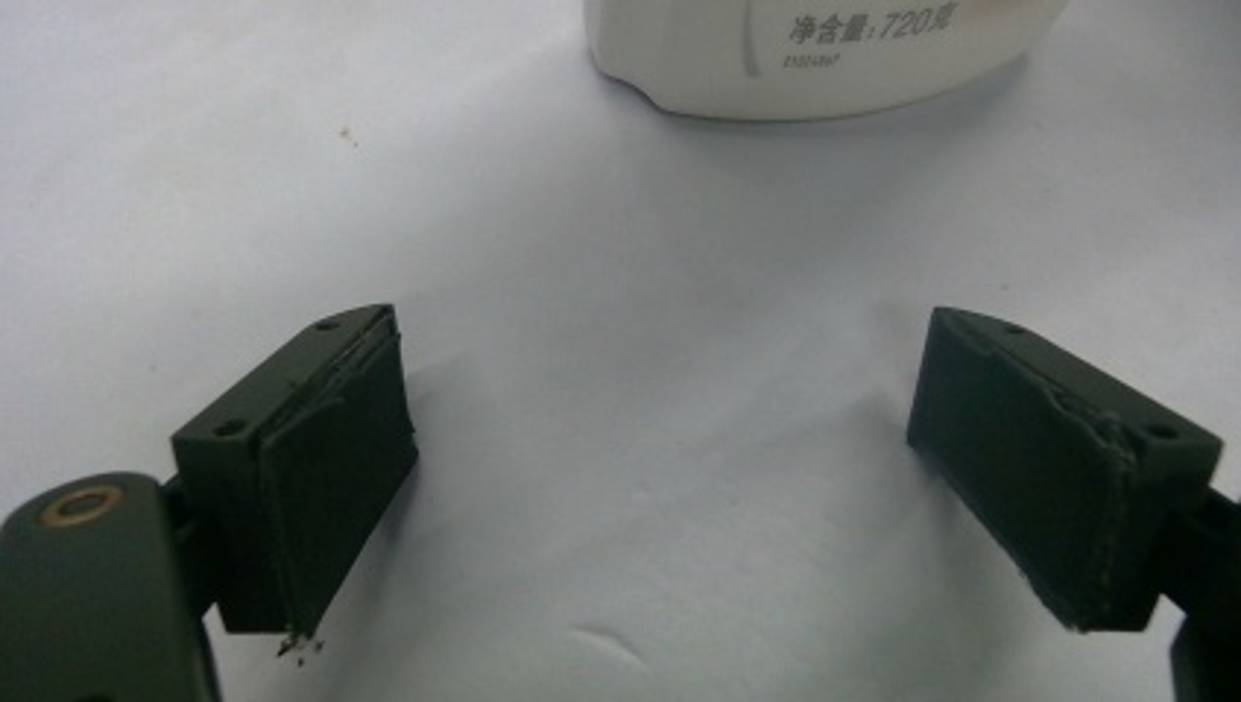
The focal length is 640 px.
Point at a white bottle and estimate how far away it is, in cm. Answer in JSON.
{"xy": [736, 59], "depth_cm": 11.2}
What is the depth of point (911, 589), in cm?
9.1
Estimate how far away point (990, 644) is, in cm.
8.8
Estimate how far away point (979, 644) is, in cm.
8.7
